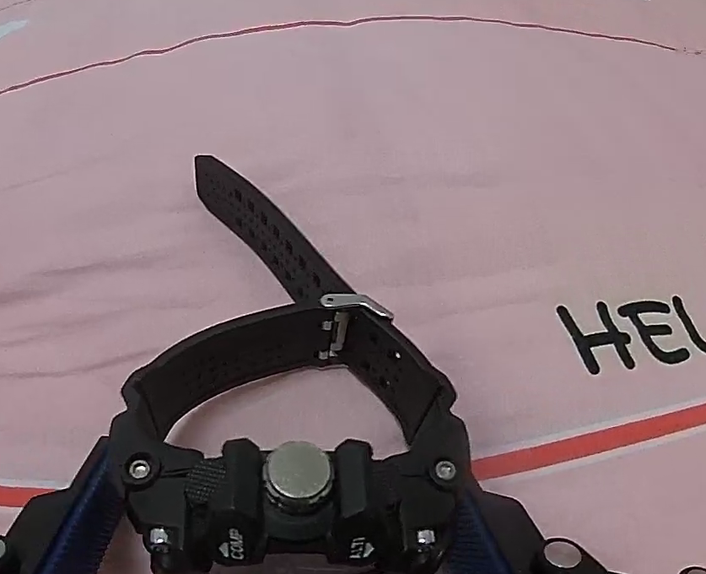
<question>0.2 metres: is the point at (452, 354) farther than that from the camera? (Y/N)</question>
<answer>N.</answer>
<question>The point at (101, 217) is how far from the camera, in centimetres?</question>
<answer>About 16.4 centimetres.</answer>
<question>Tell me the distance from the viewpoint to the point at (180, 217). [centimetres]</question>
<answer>About 16.4 centimetres.</answer>
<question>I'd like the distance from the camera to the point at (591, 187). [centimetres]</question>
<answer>About 17.7 centimetres.</answer>
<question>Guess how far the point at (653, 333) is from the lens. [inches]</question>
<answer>About 5.3 inches.</answer>
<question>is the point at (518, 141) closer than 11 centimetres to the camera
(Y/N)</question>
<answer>N.</answer>
